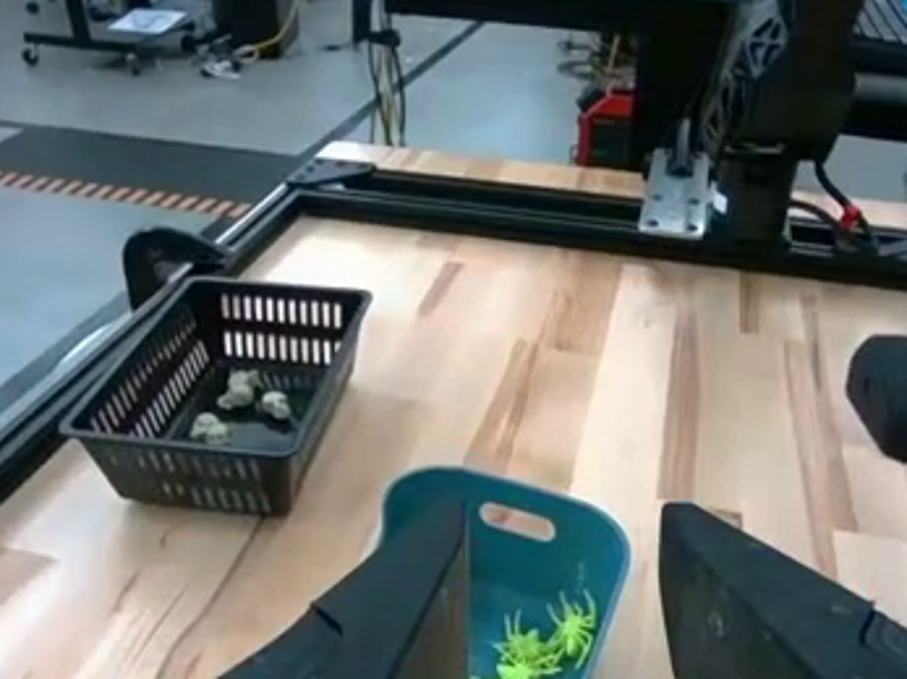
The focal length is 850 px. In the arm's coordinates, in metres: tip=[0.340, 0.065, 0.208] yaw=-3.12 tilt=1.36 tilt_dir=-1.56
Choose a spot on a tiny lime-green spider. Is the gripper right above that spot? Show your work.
Tiny lime-green spider: pixel (568, 617)
Going straight down, the gripper lands: below the picture
Gap right in the picture: about 0.027 m
Gap up in the picture: about 0.163 m
Picture right, in the arm's axes = (cos(yaw), sin(yaw)) = (cos(-3.12), sin(-3.12)) = (-1.000, -0.022)
Picture up, in the arm's axes = (-sin(yaw), cos(yaw)) = (0.022, -1.000)
Move = gap right * picture right + gap up * picture up = 0.027 * (-1.000, -0.022) + 0.163 * (0.022, -1.000) = (-0.023, -0.164) m
Target = tip + move = (0.340, 0.065) + (-0.023, -0.164) = (0.317, -0.099) m
Length of the move = sqrt((-0.023)^2 + (-0.164)^2) = 0.166 m
Lined up (within 0.02 m)? 0.166 >= 0.02, so no
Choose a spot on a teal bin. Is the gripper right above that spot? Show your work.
Teal bin: pixel (526, 568)
Going straight down, the gripper lands: below the picture
Gap right in the picture: about 0.009 m
Gap up in the picture: about 0.183 m
Picture right, in the arm's axes = (cos(yaw), sin(yaw)) = (cos(-3.12), sin(-3.12)) = (-1.000, -0.022)
Picture up, in the arm's axes = (-sin(yaw), cos(yaw)) = (0.022, -1.000)
Move = gap right * picture right + gap up * picture up = 0.009 * (-1.000, -0.022) + 0.183 * (0.022, -1.000) = (-0.005, -0.183) m
Target = tip + move = (0.340, 0.065) + (-0.005, -0.183) = (0.335, -0.118) m
Length of the move = sqrt((-0.005)^2 + (-0.183)^2) = 0.183 m
Lined up (within 0.02 m)? 0.183 >= 0.02, so no
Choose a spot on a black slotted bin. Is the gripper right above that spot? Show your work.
Black slotted bin: pixel (278, 330)
Going straight down, the gripper lands: below the picture
Gap right in the picture: about -0.134 m
Gap up in the picture: about 0.366 m
Picture right, in the arm's axes = (cos(yaw), sin(yaw)) = (cos(-3.12), sin(-3.12)) = (-1.000, -0.022)
Picture up, in the arm's axes = (-sin(yaw), cos(yaw)) = (0.022, -1.000)
Move = gap right * picture right + gap up * picture up = -0.134 * (-1.000, -0.022) + 0.366 * (0.022, -1.000) = (0.142, -0.363) m
Target = tip + move = (0.340, 0.065) + (0.142, -0.363) = (0.482, -0.298) m
Length of the move = sqrt(0.142^2 + (-0.363)^2) = 0.390 m
Lined up (within 0.02 m)? 0.390 >= 0.02, so no
